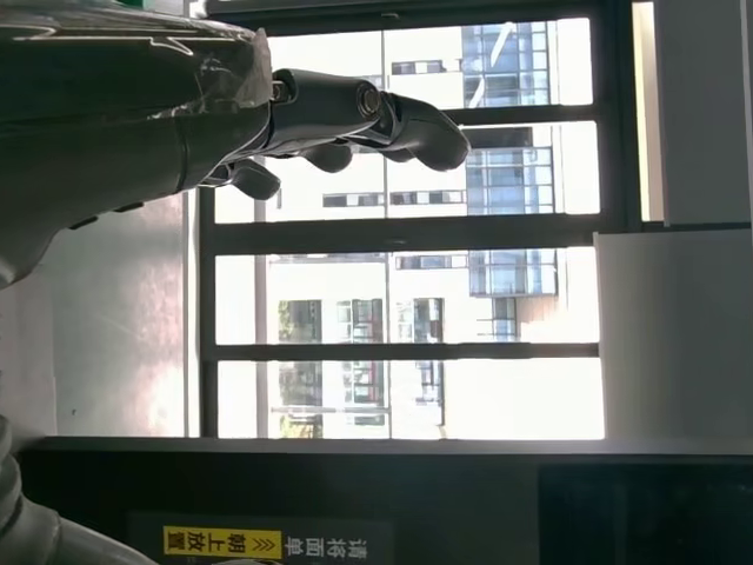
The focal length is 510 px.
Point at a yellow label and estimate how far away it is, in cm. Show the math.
Location: (214, 542)
Endpoints: (163, 540), (282, 545)
Size in the image = sqrt((282 - 163)^2 + (545 - 540)^2) = 119 px
Physical size ≈ 8.6 cm
Distance from the camera = focal length * physical size / size in the image = 510 * 8.6 / 119 = 36.9 cm
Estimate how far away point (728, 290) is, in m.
1.610
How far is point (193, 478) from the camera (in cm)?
36.0
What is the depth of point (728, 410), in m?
1.578
